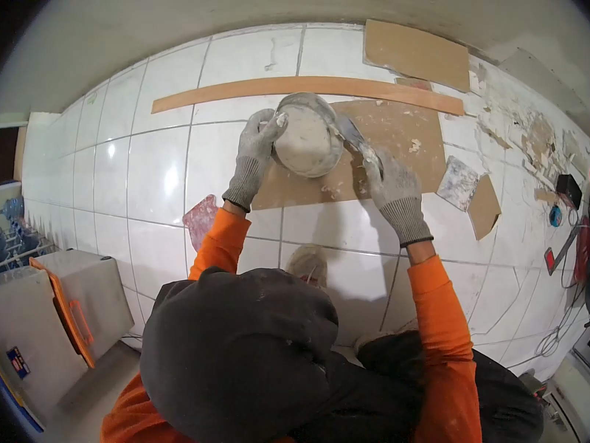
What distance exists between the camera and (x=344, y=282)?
549 millimetres

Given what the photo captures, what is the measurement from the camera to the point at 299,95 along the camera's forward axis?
1.339ft

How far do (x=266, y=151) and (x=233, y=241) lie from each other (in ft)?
0.519

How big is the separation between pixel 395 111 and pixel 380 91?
0.063 metres

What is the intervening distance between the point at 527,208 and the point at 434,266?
49.2 centimetres

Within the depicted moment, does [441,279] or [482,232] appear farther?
[482,232]

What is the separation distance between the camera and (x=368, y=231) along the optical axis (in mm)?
528

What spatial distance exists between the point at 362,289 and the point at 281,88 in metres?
0.550

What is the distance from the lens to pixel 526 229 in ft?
1.373

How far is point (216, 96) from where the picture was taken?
0.536 metres

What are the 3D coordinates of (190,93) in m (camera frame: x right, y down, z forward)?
(-0.315, -0.380, 0.546)

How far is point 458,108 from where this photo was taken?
1.368 feet

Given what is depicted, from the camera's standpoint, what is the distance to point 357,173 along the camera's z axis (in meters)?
0.505

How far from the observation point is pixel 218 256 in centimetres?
34.8

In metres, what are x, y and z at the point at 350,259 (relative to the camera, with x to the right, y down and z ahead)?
(0.135, 0.092, 0.539)

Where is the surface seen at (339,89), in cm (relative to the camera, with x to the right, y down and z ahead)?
(10.2, -32.2, 47.8)

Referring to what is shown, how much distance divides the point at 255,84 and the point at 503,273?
902mm

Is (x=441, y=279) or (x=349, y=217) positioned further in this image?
(x=349, y=217)

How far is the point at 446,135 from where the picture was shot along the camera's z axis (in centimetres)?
44.2

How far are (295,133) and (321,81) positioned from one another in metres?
0.175
